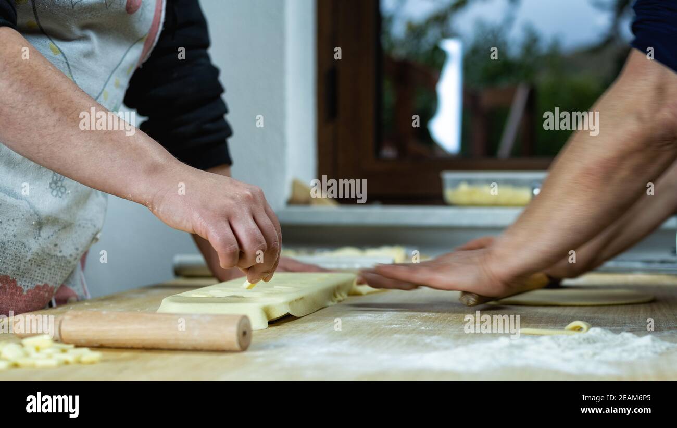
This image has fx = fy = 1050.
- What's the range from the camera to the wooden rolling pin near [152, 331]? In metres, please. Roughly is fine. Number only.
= 0.9
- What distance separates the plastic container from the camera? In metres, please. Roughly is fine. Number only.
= 2.0
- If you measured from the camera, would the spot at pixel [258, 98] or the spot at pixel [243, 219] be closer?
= spot at pixel [243, 219]
